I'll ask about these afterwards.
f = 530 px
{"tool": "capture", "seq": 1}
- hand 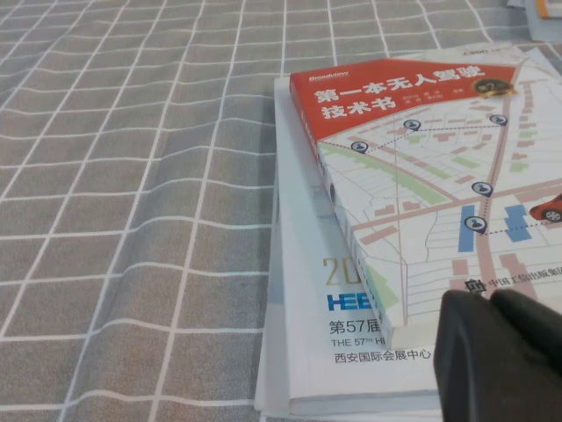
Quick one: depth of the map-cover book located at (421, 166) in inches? Around 12.1 in.
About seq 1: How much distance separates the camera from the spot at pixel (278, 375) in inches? Around 9.7 in.
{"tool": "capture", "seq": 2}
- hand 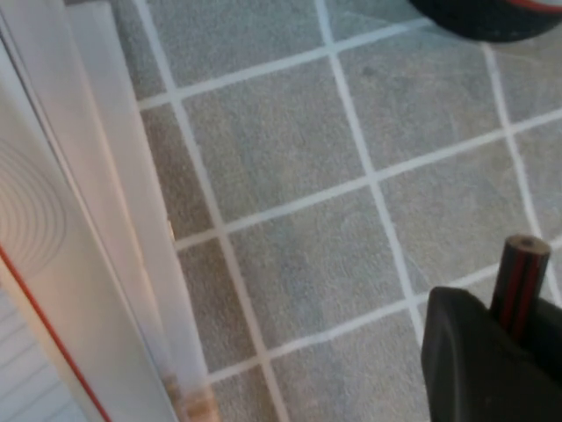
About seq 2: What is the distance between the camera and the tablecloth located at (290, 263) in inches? Around 6.1 in.
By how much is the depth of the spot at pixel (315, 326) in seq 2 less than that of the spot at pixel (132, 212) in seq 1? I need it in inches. 7.5 in.
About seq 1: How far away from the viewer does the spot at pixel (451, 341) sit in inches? Around 4.2 in.
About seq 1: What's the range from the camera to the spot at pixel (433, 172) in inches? Around 11.9 in.
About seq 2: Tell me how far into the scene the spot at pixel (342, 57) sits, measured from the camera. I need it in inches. Around 6.1 in.
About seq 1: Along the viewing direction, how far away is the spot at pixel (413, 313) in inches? Around 9.1 in.
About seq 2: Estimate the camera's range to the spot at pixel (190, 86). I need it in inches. Around 5.8 in.
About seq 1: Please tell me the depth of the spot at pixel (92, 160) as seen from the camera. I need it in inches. Around 15.7 in.
